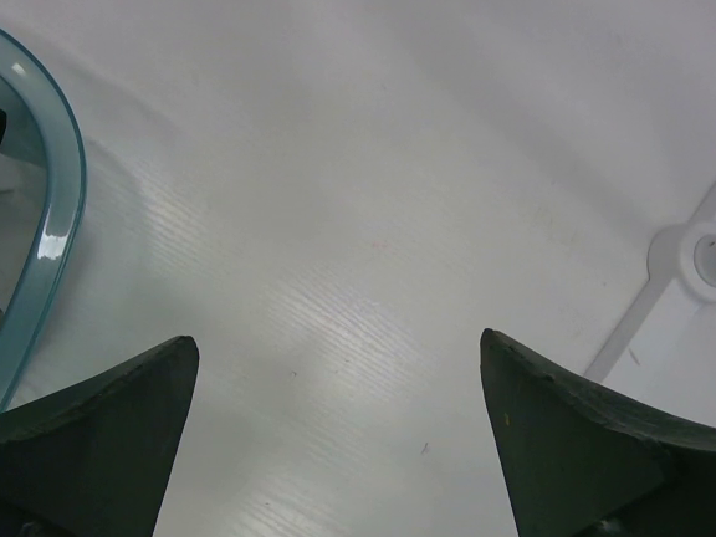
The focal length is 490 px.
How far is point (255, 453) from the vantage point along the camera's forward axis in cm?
26.5

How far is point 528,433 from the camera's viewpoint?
107 mm

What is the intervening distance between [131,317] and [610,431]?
24.4 centimetres

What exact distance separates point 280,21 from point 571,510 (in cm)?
30.0

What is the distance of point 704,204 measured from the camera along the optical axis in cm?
35.6

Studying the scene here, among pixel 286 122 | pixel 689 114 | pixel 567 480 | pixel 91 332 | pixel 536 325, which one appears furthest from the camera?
pixel 689 114

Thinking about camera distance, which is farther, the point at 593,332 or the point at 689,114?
the point at 689,114

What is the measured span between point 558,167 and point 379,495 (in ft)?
0.79

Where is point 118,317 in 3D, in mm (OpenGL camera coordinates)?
(-127, -26, -257)

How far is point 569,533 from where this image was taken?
8.7cm

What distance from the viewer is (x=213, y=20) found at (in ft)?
0.95

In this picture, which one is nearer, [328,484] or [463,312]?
[328,484]

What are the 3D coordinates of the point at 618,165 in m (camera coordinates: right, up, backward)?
(0.183, 0.072, -0.346)

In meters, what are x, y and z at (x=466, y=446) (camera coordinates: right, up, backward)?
(0.066, -0.108, -0.295)

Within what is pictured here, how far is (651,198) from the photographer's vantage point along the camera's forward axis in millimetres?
350

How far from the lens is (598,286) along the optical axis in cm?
33.0

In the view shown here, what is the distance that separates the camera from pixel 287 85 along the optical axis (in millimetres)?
296

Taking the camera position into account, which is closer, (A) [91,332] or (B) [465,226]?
(A) [91,332]

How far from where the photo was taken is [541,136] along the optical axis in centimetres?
33.4

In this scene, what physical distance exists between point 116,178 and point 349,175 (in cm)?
13.1

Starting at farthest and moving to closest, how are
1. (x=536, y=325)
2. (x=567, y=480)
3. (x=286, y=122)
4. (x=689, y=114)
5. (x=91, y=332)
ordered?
(x=689, y=114) → (x=536, y=325) → (x=286, y=122) → (x=91, y=332) → (x=567, y=480)

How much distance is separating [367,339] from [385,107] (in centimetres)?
14.4

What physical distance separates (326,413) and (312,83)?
0.642ft
